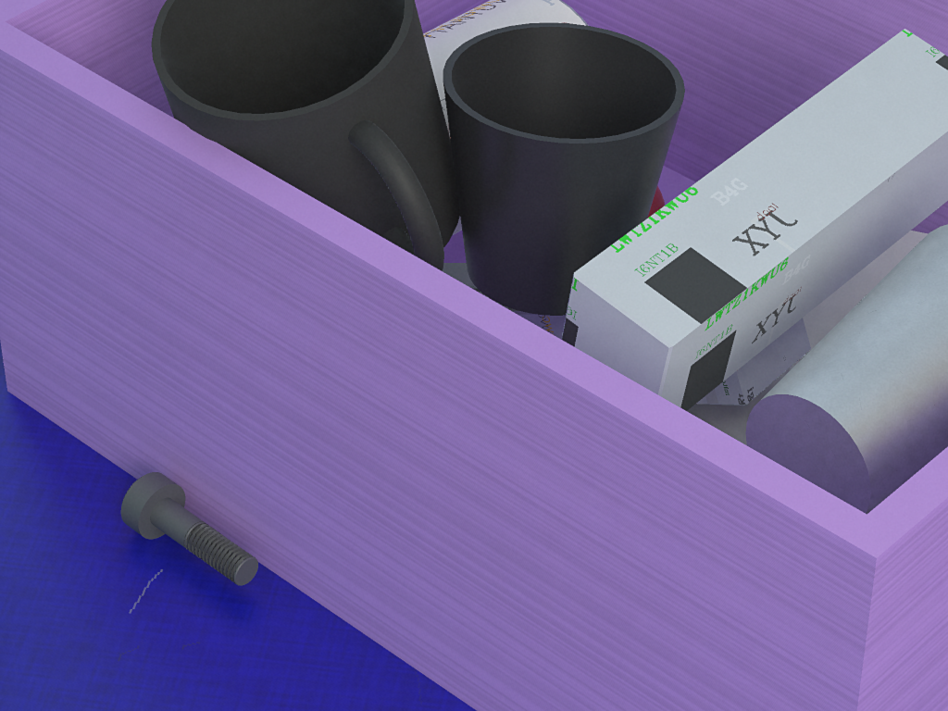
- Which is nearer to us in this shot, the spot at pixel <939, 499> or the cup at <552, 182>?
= spot at pixel <939, 499>
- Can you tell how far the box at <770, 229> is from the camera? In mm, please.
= 880
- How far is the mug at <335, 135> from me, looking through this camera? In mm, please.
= 895
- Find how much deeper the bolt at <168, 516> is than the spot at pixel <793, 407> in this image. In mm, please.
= 170
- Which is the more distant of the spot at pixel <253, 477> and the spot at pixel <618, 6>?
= spot at pixel <618, 6>
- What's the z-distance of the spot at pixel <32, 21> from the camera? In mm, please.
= 970
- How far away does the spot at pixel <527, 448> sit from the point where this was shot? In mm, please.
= 841
